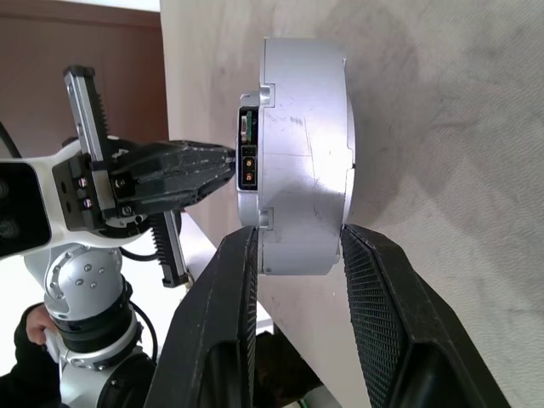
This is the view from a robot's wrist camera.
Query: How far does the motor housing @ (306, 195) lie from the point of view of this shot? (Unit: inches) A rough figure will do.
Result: 4 in
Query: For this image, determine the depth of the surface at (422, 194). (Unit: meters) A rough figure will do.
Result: 0.13 m
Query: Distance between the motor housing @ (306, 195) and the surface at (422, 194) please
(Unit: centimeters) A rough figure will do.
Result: 5 cm
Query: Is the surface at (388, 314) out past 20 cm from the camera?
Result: no
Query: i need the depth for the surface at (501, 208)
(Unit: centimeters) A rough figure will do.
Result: 10 cm
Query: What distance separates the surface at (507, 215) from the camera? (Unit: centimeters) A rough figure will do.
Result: 10 cm
